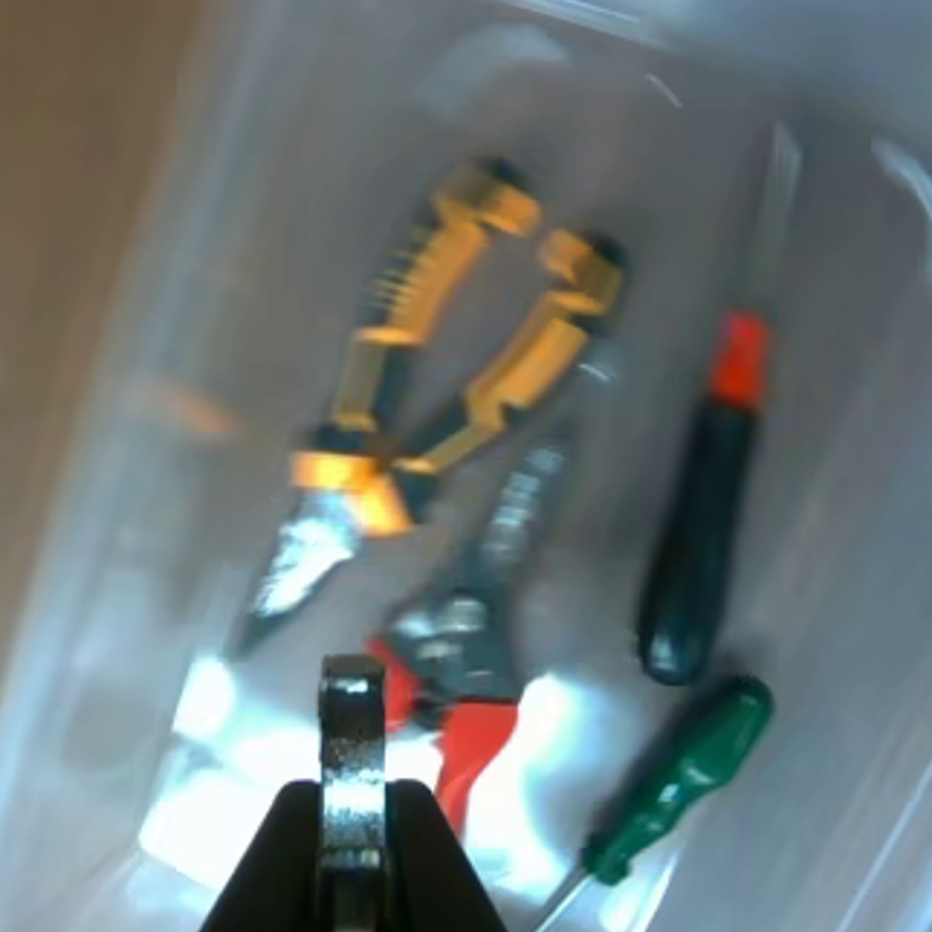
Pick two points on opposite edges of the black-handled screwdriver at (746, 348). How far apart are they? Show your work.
True size ~ 15.0 cm
Edge pixels: (663, 682), (798, 146)
Size in the image = sqrt((798 - 663)**2 + (682 - 146)**2) = 553 px
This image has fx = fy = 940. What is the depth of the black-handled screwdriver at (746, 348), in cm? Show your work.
Distance = focal length * true size / size in the image = 940 * 15.0 / 553 = 25.5 cm
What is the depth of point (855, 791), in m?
0.268
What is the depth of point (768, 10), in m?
0.246
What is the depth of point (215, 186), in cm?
28.7
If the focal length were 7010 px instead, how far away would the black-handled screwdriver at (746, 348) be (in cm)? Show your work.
Distance = focal length * true size / size in the image = 7010 * 15.0 / 553 = 190.1 cm
